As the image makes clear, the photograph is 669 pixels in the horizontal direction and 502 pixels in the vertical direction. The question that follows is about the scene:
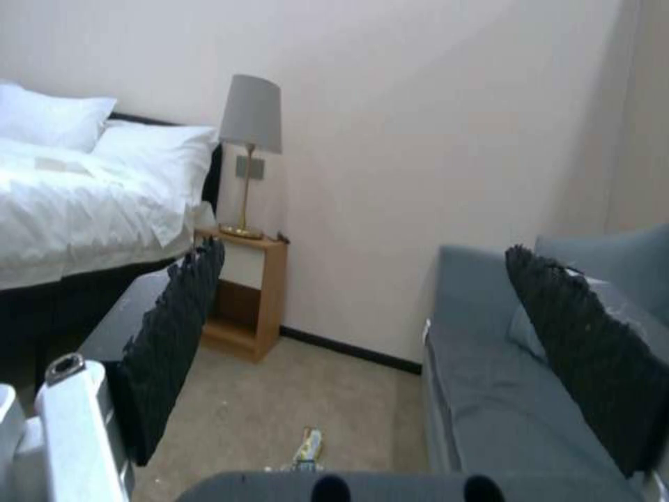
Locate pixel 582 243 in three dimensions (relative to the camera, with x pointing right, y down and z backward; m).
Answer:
(0.952, -0.024, -1.296)

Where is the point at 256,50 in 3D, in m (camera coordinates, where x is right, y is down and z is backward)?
(-0.446, -0.865, -1.933)

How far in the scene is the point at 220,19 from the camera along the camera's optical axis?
1.954 metres

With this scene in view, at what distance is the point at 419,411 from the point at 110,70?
7.640 ft

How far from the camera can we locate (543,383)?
3.588 feet

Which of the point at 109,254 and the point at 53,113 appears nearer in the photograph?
the point at 109,254

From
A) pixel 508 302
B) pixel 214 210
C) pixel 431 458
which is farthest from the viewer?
pixel 214 210

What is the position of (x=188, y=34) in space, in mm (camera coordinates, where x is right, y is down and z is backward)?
(-866, -967, -1996)

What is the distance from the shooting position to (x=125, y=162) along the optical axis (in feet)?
5.713

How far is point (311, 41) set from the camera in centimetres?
187.3

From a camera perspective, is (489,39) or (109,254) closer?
(109,254)

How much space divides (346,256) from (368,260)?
12.7 cm

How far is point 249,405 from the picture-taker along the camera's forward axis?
1328 mm

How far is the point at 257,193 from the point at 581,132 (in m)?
1.714

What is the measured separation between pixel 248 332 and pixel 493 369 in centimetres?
113.7

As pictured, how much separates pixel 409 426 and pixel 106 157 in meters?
1.801

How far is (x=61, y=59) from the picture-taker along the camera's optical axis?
7.059 feet

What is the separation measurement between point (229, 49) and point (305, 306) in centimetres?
120.2

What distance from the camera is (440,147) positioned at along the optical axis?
1793 mm

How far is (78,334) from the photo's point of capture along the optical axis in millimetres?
1293

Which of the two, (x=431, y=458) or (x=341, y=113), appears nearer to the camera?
(x=431, y=458)

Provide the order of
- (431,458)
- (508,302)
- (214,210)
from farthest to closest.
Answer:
(214,210)
(508,302)
(431,458)

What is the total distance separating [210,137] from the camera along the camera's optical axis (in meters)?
1.950
